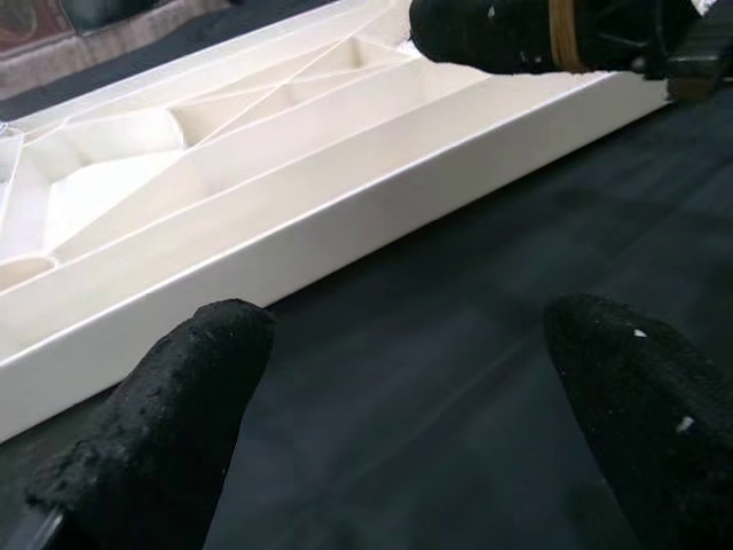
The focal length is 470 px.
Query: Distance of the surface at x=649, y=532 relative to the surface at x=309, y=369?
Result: 141 millimeters
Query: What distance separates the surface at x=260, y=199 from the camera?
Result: 203 millimeters
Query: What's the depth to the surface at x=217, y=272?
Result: 179 millimeters
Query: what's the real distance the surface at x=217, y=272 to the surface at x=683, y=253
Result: 188 millimeters
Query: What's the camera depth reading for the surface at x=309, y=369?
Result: 193 millimeters
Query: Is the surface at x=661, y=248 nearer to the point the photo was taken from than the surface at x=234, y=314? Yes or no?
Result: no
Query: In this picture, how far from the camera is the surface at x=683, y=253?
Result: 194 millimeters
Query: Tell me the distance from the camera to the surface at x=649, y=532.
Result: 68 millimeters
